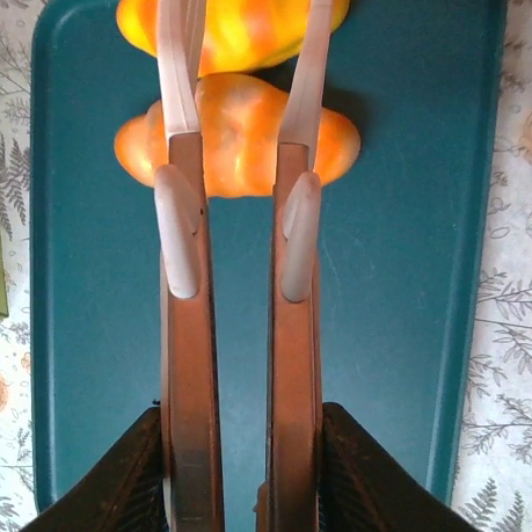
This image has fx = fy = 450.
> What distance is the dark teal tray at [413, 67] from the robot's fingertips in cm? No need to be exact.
20 cm.
